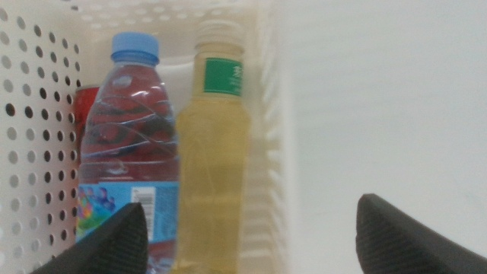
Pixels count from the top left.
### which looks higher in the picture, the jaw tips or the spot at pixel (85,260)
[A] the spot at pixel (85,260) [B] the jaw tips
B

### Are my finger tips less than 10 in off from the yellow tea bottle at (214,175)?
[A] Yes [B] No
A

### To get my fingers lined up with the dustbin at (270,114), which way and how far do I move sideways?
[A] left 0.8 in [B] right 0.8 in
B

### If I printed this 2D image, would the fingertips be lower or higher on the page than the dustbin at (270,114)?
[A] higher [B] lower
B

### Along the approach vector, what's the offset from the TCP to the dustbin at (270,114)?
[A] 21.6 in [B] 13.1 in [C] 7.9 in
C

